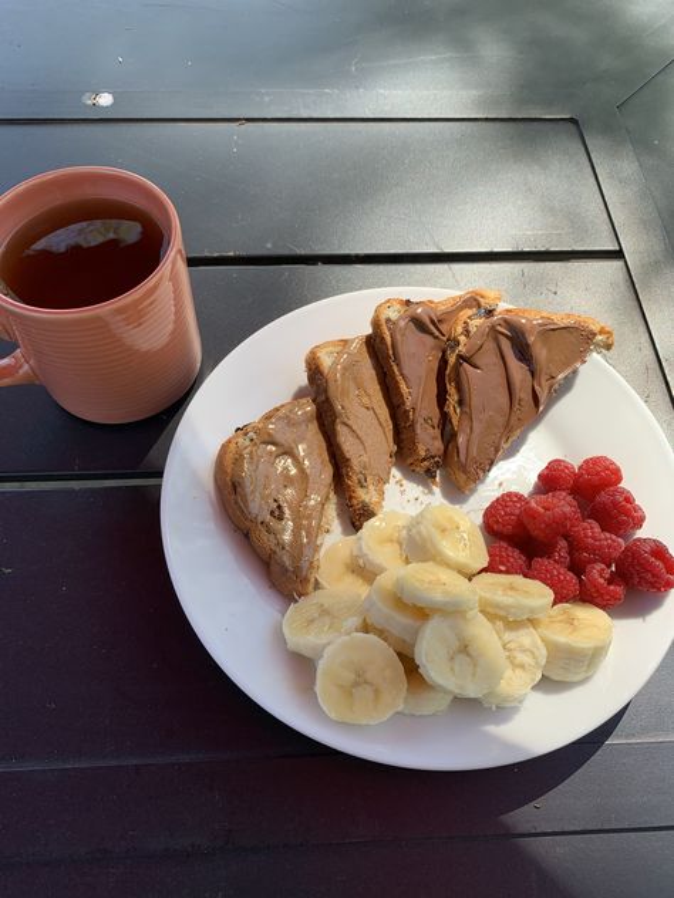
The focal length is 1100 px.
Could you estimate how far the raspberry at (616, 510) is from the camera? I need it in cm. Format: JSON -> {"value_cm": 48.0}
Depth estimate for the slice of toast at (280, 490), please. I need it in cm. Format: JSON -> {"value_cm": 48.2}
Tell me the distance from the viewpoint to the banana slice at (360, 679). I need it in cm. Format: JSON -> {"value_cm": 43.5}
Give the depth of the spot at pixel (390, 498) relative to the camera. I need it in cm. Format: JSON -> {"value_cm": 50.9}
